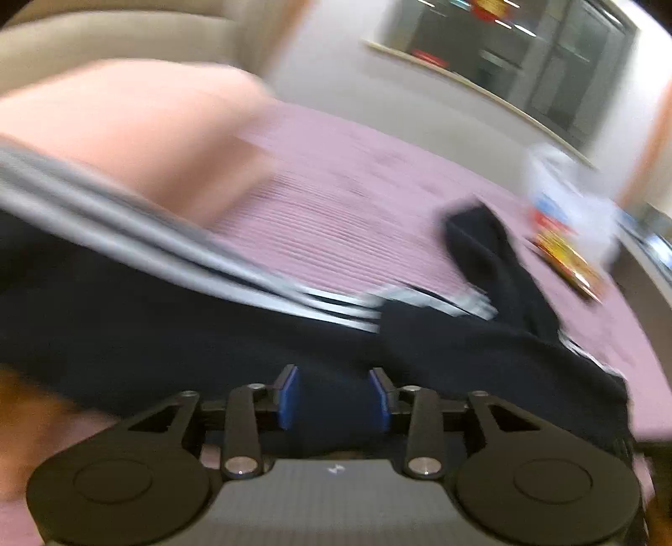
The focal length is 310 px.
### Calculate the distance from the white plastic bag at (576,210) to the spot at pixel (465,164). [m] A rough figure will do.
0.98 m

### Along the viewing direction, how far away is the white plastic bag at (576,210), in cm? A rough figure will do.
84 cm

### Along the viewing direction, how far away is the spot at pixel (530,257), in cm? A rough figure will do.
67 cm

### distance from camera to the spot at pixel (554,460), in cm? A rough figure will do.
5 cm

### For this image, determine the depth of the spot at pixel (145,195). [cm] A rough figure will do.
22 cm

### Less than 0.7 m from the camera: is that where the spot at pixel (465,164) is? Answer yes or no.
no

